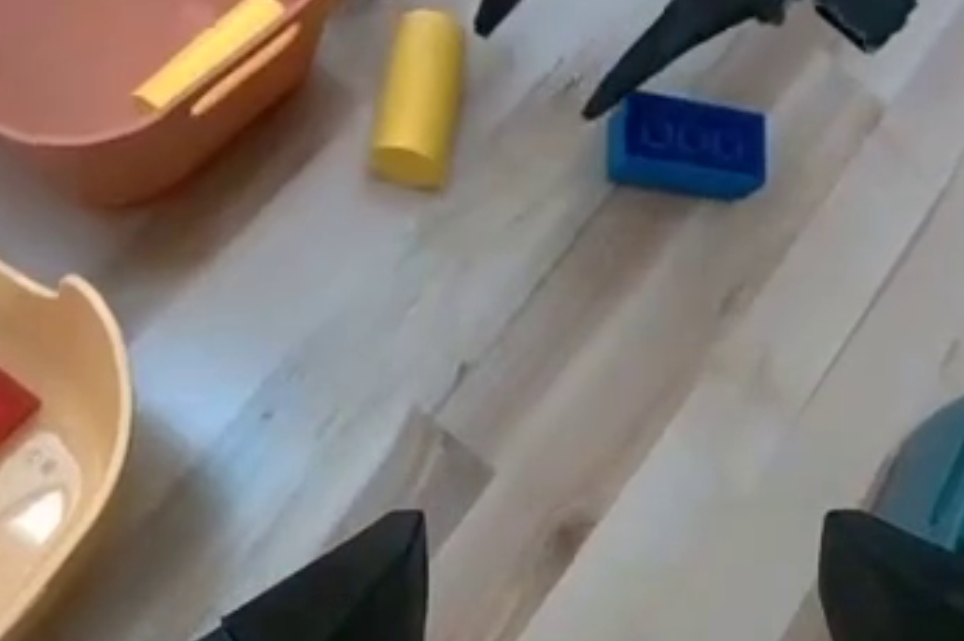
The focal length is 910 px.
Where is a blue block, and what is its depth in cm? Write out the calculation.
Pixel: (629, 141)
Endpoints: (605, 136), (766, 156)
Apparent span = √((766 - 605)² + (156 - 136)²) = 162 px
True span ≈ 7.1 cm
Depth = focal length × true span / apparent span = 910 × 7.1 / 162 = 39.9 cm
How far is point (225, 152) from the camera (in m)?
0.341
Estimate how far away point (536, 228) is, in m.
0.370
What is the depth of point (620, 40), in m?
0.400
